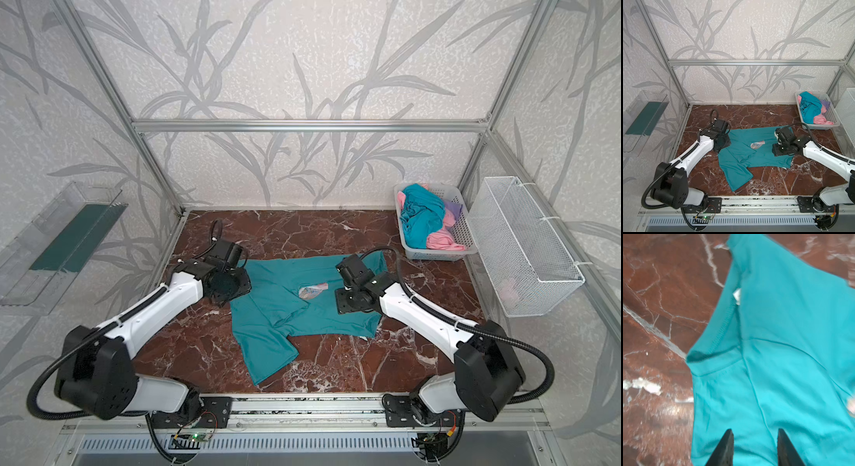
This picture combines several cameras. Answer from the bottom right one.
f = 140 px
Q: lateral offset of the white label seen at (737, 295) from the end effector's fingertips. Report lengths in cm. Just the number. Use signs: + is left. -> 1.9
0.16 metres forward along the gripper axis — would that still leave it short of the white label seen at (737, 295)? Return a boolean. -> False
